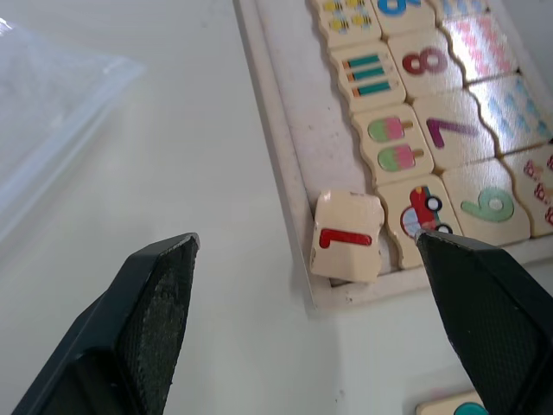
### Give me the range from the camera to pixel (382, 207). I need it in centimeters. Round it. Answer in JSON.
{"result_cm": 14}

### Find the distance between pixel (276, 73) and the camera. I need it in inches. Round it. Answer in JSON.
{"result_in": 6}

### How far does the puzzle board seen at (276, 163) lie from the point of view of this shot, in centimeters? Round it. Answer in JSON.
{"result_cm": 15}

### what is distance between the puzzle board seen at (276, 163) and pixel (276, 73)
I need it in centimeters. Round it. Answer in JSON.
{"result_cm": 5}

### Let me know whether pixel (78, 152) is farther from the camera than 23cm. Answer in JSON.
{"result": false}

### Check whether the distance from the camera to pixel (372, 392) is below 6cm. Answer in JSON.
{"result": false}

